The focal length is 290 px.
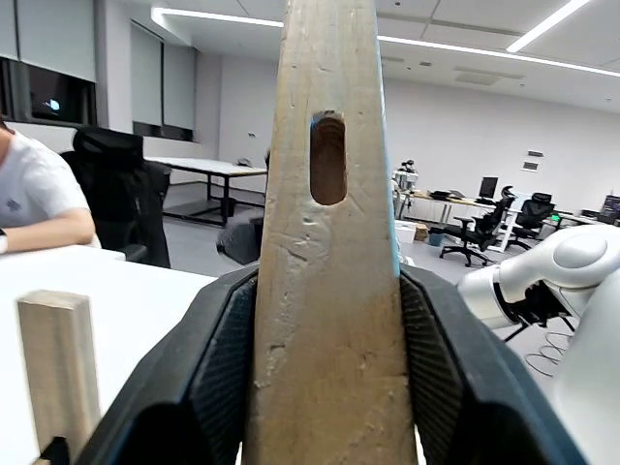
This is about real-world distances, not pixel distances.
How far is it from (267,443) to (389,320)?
1.57 inches

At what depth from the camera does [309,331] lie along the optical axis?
2.90 inches

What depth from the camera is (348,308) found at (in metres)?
0.075

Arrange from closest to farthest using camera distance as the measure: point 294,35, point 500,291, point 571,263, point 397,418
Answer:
point 397,418 < point 294,35 < point 571,263 < point 500,291

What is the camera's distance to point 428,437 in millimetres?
62

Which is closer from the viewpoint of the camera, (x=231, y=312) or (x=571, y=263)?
(x=231, y=312)

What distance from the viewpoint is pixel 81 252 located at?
2.587 feet

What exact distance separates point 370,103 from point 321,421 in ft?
0.311

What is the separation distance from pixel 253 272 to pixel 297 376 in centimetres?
3.1

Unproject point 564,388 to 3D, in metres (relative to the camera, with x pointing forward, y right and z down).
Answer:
(0.207, 0.173, 0.097)

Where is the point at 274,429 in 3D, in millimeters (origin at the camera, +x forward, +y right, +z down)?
(67, -10, 41)

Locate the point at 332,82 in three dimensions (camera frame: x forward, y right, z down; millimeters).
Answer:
(100, 4, -58)

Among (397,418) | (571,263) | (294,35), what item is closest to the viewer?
(397,418)

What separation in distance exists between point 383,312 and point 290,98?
7.6 centimetres

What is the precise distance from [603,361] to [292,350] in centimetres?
22.8

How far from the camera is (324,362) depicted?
0.072m

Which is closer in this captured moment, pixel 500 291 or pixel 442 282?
pixel 442 282

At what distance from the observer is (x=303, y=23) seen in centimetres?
11.1

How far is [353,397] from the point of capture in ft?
0.229

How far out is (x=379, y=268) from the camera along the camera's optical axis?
0.078 m

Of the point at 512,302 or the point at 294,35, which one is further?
the point at 512,302

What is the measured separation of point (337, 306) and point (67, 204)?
3.547ft

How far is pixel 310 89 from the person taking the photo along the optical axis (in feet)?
0.326
